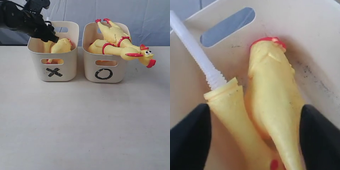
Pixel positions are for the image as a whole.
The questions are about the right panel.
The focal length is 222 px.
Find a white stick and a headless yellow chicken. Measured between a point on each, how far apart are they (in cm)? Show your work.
White stick: at (193, 47), depth: about 23.1 cm
Headless yellow chicken: at (272, 84), depth: about 24.2 cm
Gap in the image plane: about 9.2 cm
Depth gap = 24.2 - 23.1 = 1.1 cm
Distance = sqrt(gap in the image plane^2 + depth gap^2) = sqrt(9.2^2 + 1.1^2) = 9.3 cm
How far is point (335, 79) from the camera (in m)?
0.28
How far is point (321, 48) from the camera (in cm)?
26.4
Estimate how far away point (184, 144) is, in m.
0.08
